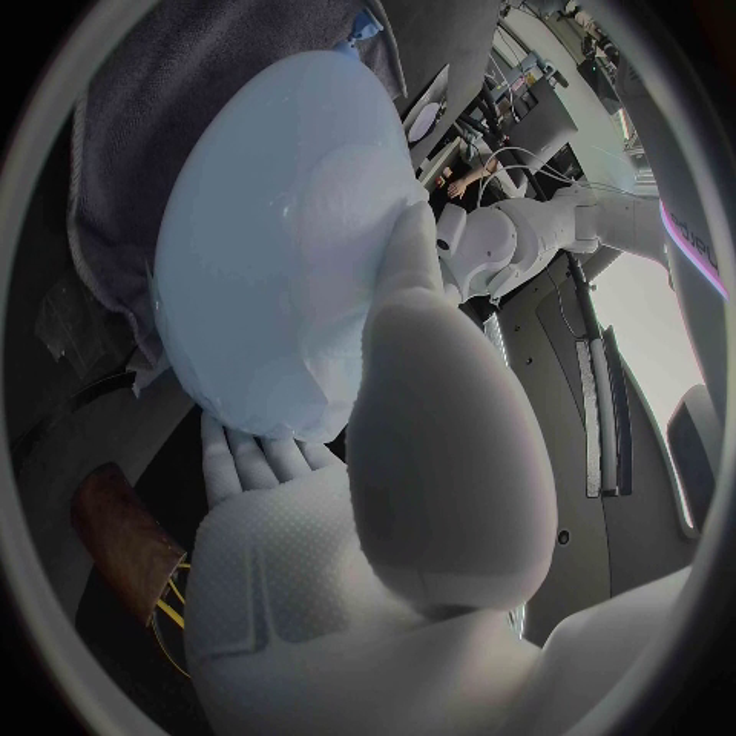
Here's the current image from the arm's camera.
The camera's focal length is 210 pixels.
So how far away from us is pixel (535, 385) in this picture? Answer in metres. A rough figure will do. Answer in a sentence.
Seen from the camera, pixel (535, 385) lies at a depth of 1.50 metres.
